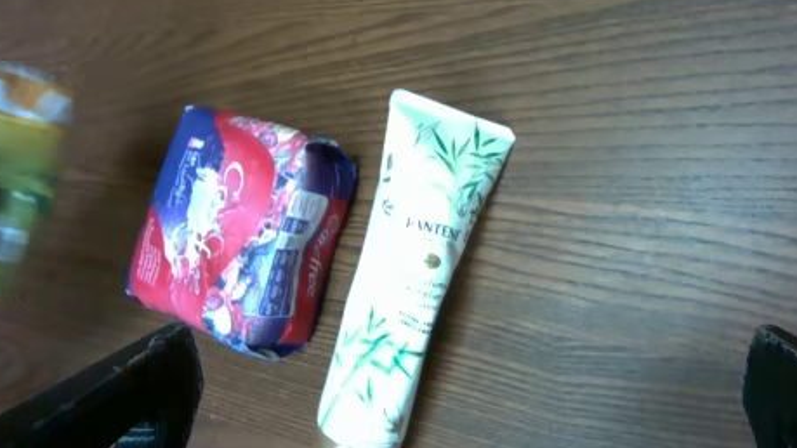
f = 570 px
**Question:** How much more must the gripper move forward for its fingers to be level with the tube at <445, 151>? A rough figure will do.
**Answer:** 0.20 m

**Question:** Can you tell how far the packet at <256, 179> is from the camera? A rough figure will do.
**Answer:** 0.33 m

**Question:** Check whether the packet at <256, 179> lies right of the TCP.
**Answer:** no

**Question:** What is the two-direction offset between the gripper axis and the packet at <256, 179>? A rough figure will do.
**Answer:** left 0.12 m and down 0.08 m

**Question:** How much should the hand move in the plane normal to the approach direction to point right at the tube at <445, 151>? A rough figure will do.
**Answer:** left 0.01 m and down 0.06 m

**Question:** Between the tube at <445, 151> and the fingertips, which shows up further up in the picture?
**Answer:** the tube at <445, 151>

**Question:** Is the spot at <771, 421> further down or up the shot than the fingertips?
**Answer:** down

